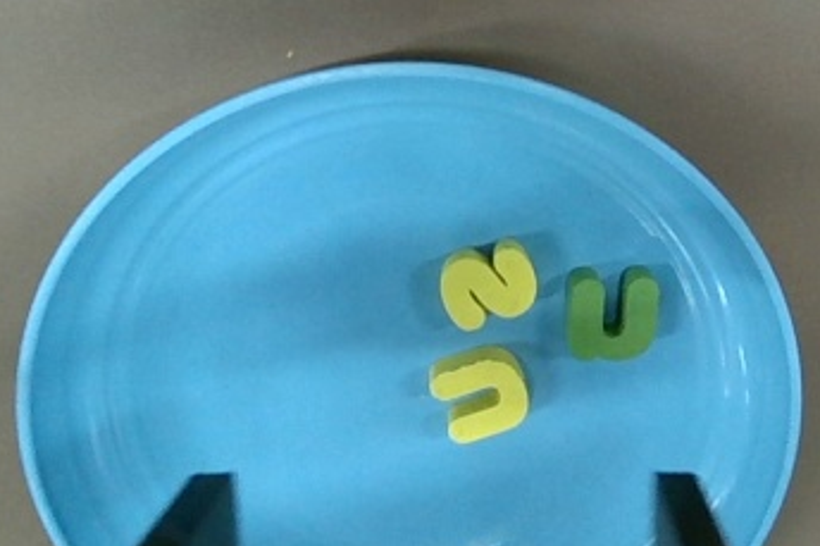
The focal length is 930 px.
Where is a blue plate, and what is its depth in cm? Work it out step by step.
Location: (239, 315)
Edges: (20, 393), (799, 393)
Span in the image = 799 - 20 = 779 px
Actual span ≈ 19.4 cm
Depth = focal length · actual span / span in the image = 930 · 19.4 / 779 = 23.2 cm
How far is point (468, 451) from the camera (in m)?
0.258
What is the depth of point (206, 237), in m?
0.233
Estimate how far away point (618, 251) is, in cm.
24.0
